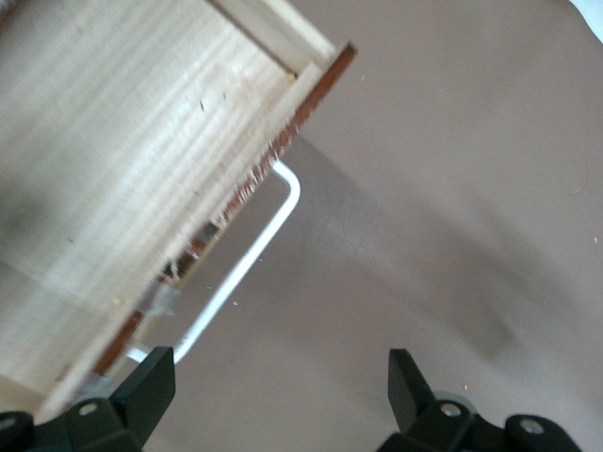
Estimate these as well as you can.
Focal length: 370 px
**how far away is the surface at (458,160) from the camera in this shot
(in centimetres) A rough figure will do. Digits only.**
45

**how far away is the surface at (91,330) from the camera in this shot
(in centimetres) A rough figure will do. Digits only.**
26

**how far away is the surface at (119,155) from the camera in this shot
(in centimetres) A rough figure will do. Digits only.**
26

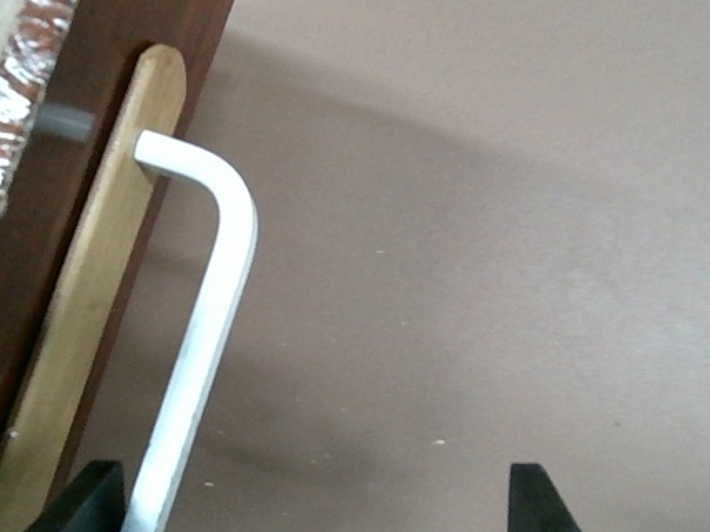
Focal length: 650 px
**how far away is the surface at (609,165) from the camera in this shot
(in centimetres) A rough figure will do. Digits only.**
29

**how far away is the surface at (19,258) from the camera in this shot
(in centimetres) A rough figure will do. Digits only.**
12

**how far away is the surface at (152,75) from the camera in this shot
(in centimetres) A rough figure will do. Digits only.**
15

